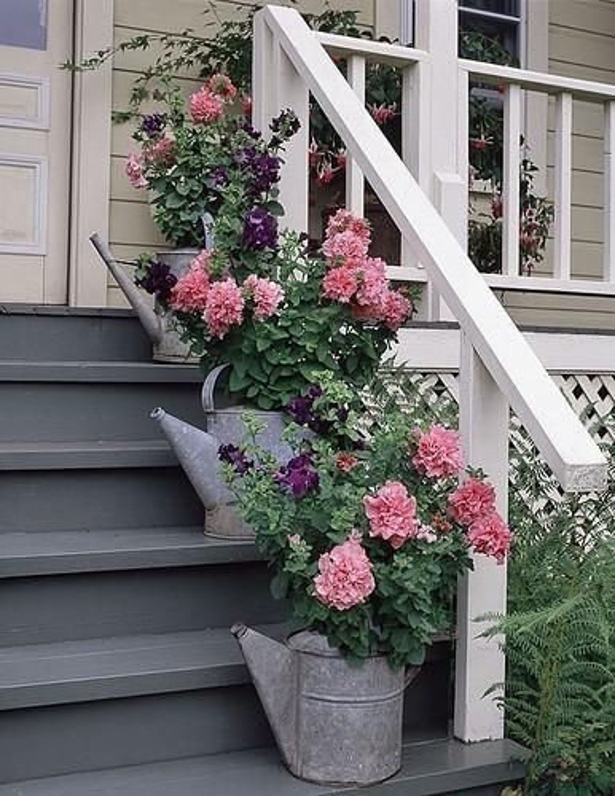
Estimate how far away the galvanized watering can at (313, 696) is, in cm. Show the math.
Edges: (248, 671), (416, 671)
Actual size ≈ 29.8 cm
Size in pixels = 416 - 248 = 168 px
Focal length ≈ 1080 px
Depth = focal length · actual size / size in pixels = 1080 · 29.8 / 168 = 191.6 cm
